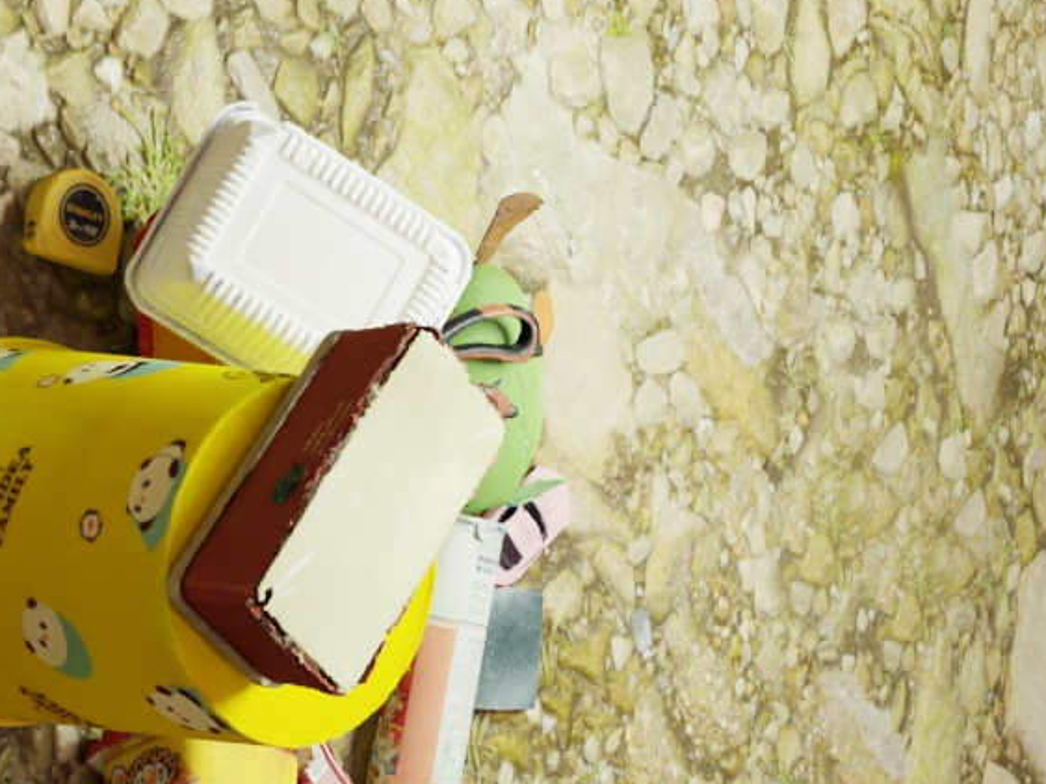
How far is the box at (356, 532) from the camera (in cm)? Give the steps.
Edges: (444, 345), (242, 672)
Real size ≈ 17.8 cm
Size in the image = √((444 − 242)² + (672 − 345)²) = 384 px
Focal length ≈ 1700 px
Distance = focal length × real size ÷ size in the image = 1700 × 17.8 ÷ 384 = 78.8 cm
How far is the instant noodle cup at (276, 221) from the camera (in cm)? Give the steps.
Edges: (184, 167), (443, 326)
Real size ≈ 17.0 cm
Size in the image = √((443 − 184)² + (326 − 167)²) = 304 px
Distance = focal length × real size ÷ size in the image = 1700 × 17.0 ÷ 304 = 95.1 cm
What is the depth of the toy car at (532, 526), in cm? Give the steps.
Edges: (572, 504), (494, 582)
Real size ≈ 8.4 cm
Size in the image = √((572 − 494)² + (582 − 504)²) = 110 px
Distance = focal length × real size ÷ size in the image = 1700 × 8.4 ÷ 110 = 129.8 cm
